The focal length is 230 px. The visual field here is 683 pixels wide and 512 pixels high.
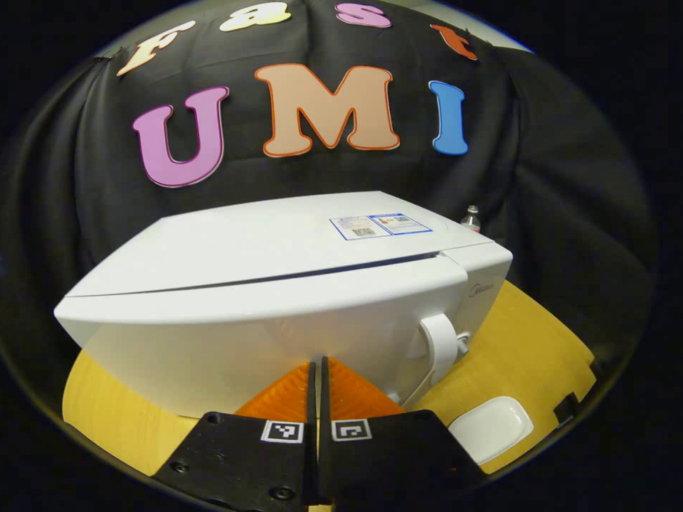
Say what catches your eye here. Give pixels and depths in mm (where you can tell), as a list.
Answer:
- white handle (440, 342): 129 mm
- yellow table (529, 348)
- small white dish (491, 427)
- big white microwave oven (287, 291): 115 mm
- little bottle (470, 216): 551 mm

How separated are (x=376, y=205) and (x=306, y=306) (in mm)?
206

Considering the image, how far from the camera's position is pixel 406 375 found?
173 mm

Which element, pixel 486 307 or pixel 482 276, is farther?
pixel 486 307

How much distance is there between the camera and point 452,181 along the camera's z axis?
24.70 inches

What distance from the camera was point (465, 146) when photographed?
0.58 m

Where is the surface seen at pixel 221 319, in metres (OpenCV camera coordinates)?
(-0.059, 0.036, 0.097)

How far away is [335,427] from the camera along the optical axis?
0.06 metres

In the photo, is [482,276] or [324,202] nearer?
[482,276]

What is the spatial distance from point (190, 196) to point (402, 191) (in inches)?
23.51

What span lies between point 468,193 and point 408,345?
683 millimetres

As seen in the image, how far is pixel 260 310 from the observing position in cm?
10.3

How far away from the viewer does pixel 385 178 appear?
23.31 inches

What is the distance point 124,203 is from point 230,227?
59.3 centimetres

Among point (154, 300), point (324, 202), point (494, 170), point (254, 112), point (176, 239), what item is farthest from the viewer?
point (494, 170)

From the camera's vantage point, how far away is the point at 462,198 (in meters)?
0.64

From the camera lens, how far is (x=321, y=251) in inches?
6.13

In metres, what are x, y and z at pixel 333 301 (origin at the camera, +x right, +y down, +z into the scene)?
(-0.004, 0.026, 0.112)
